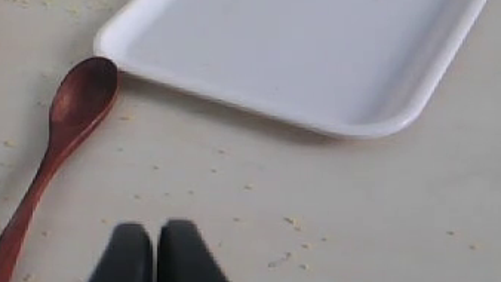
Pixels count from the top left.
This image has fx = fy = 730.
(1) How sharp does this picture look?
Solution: It looks rather soft and slightly blurry, without much fine detail.
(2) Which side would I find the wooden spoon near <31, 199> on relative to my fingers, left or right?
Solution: To center on the wooden spoon near <31, 199>, the arm must translate left.
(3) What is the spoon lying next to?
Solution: A white tray
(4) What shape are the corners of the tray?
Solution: The tray's corners are rounded.
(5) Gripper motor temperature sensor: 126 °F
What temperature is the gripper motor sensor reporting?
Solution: 126 °F
